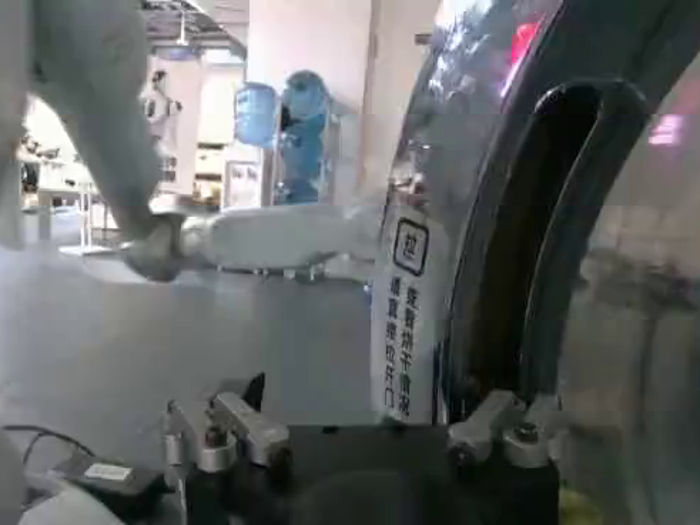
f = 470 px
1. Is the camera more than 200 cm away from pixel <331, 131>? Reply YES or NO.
YES
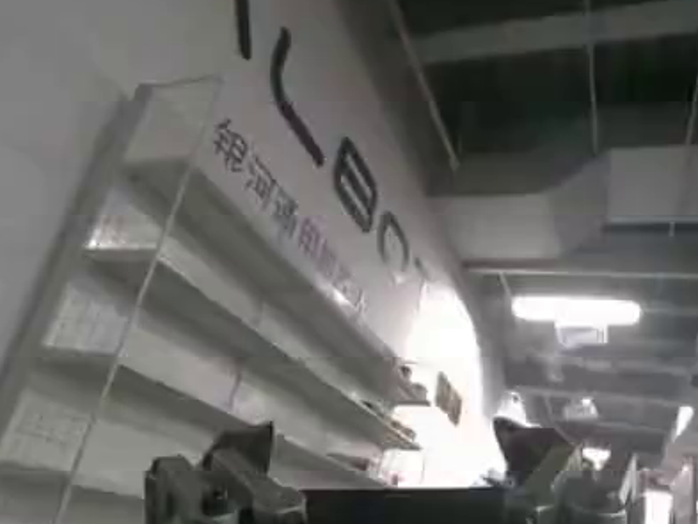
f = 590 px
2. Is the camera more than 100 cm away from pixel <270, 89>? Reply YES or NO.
YES
